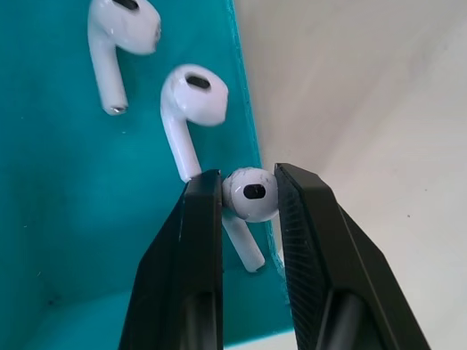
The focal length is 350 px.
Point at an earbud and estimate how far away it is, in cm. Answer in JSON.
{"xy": [123, 20], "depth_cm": 10.5}
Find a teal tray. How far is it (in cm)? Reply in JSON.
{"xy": [66, 189], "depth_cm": 12.8}
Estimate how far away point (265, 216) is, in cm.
9.7
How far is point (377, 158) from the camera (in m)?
0.147
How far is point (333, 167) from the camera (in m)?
0.146
